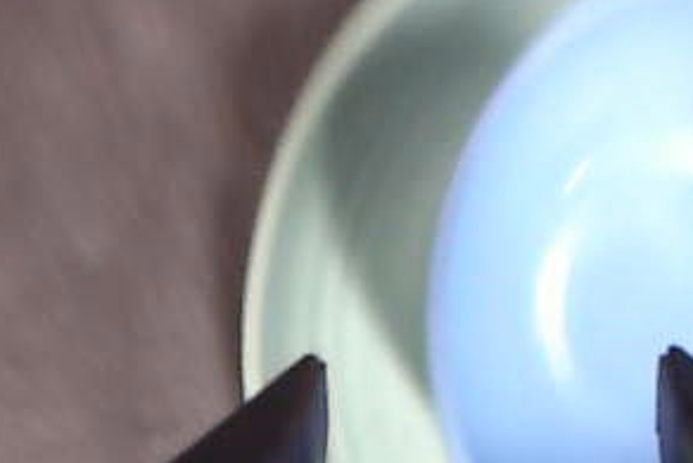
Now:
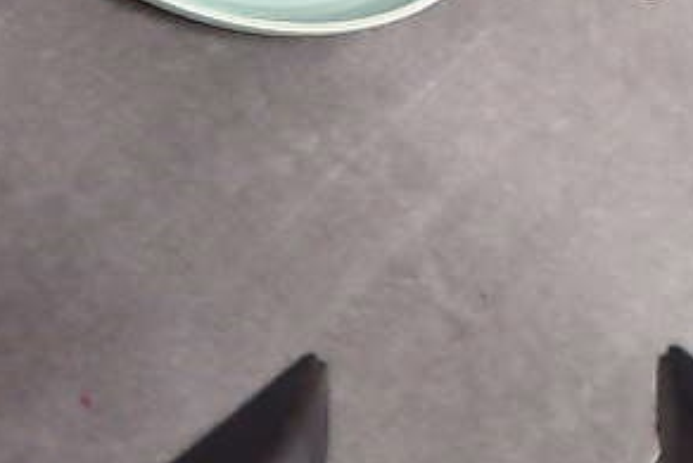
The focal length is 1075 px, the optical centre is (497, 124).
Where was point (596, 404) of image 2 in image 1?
out of view
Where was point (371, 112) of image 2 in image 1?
out of view
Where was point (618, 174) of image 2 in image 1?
out of view
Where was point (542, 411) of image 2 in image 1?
out of view
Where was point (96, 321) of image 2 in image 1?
out of view
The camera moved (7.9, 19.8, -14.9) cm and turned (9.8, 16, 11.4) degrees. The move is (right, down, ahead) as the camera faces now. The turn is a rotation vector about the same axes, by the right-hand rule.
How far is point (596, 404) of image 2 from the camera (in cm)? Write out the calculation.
In image 1: out of view, so can't triangulate
Depth by eye ≈ 36.4 cm
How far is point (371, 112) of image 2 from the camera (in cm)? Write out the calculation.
In image 1: out of view, so can't triangulate
Depth by eye ≈ 37.2 cm
